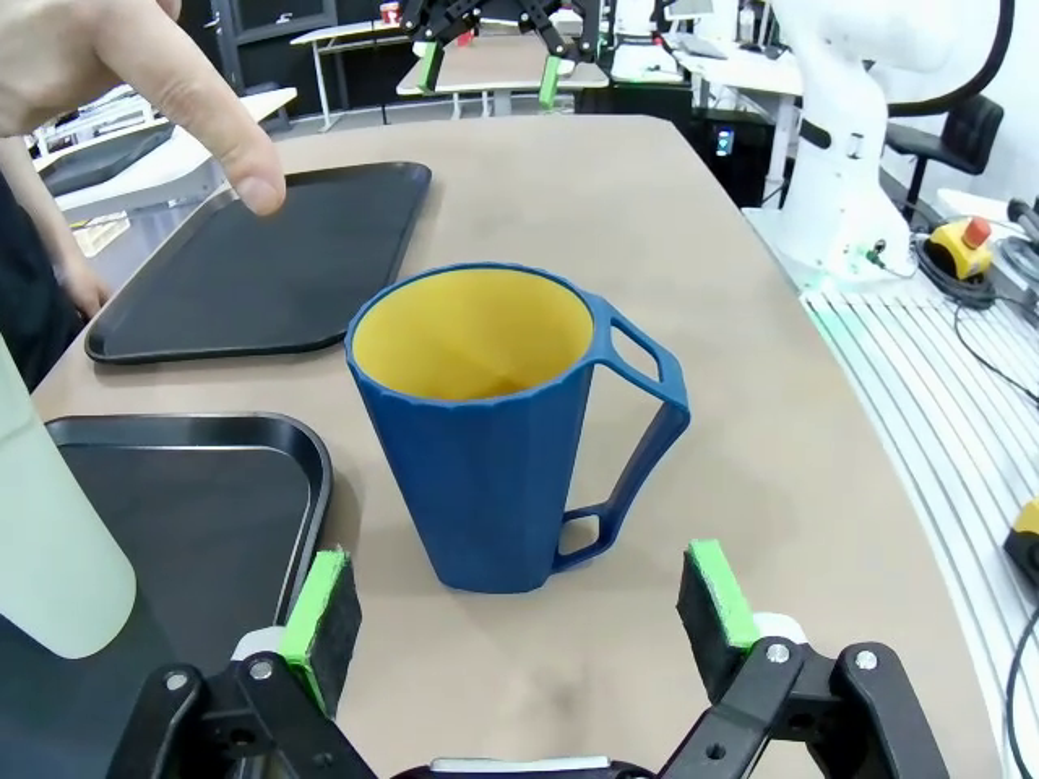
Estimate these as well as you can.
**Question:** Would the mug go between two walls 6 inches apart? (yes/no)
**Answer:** Yes

